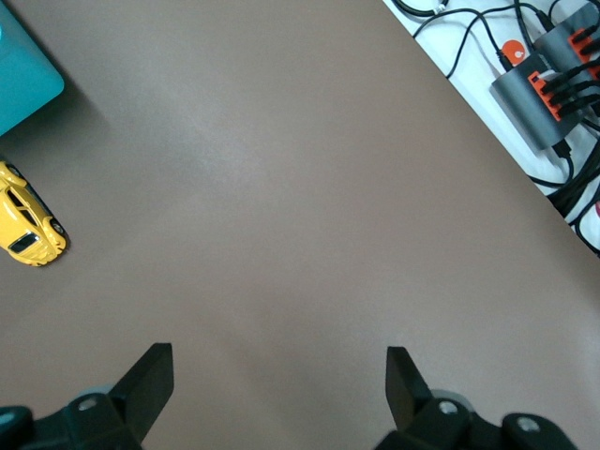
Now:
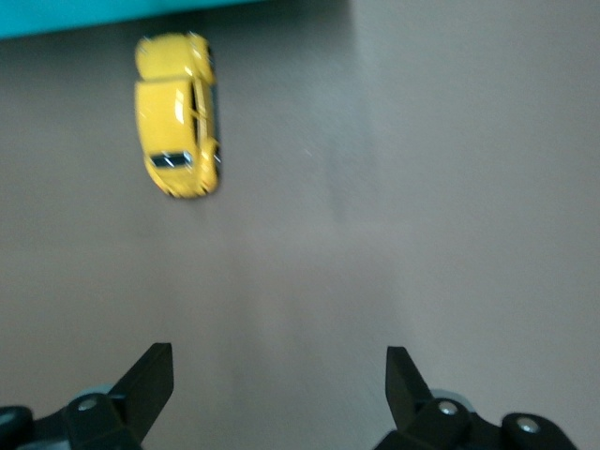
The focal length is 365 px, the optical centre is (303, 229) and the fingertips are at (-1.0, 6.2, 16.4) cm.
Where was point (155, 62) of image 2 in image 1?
out of view
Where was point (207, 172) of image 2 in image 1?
[54, 237]
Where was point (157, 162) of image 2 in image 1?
[16, 250]
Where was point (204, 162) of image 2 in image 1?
[47, 232]
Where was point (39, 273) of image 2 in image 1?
out of view
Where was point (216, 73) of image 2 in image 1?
[24, 177]
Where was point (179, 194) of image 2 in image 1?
[45, 261]
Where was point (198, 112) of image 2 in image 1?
[24, 205]
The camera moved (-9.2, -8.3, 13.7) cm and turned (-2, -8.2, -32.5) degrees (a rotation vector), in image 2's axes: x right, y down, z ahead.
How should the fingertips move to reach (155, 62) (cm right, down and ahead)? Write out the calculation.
Match in image 1: out of view, so can't triangulate
Depth by eye ≈ 23.2 cm
Right of the camera = (x - centre x) · depth / focal length = (155 - 303) · 23.2 / 365 = -9.4 cm
Down from the camera = (y - centre y) · depth / focal length = (62 - 229) · 23.2 / 365 = -10.6 cm
From the fingertips = (right, down, depth) - fingertips = (-9.4, -10.6, 23.2) - (-1.0, 6.2, 16.4) = (-8.4, -16.8, 6.8) cm
Between the fingers? no
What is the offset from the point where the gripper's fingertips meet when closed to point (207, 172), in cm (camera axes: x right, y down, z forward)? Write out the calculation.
Match in image 1: (54, 237)
Lens distortion: small
With the camera's turn undone = (54, 237) rotated by (2, 8.2, 32.5) degrees = (155, 113)
Disparity in y = 113 - 172 = -59 px
Pixels from centre = 113 - 229 = -116 px
Depth = (focal length · move down - pixels from centre · move ahead) / disparity = (365 · (-8.3) - (-116) · 13.7) / (-59) = (-3029.5 - (-1589.2)) / (-59) = -1440.3 / (-59) = 24.4 cm
Right of the camera = (x - centre x) · depth / focal length = (207 - 303) · 24.4 / 365 = -6.4 cm
Down from the camera = (y - centre y) · depth / focal length = (172 - 229) · 24.4 / 365 = -3.8 cm
From the fingertips = (right, down, depth) - fingertips = (-6.4, -3.8, 24.4) - (-1.0, 6.2, 16.4) = (-5.4, -10.0, 8.0) cm
Between the fingers? no
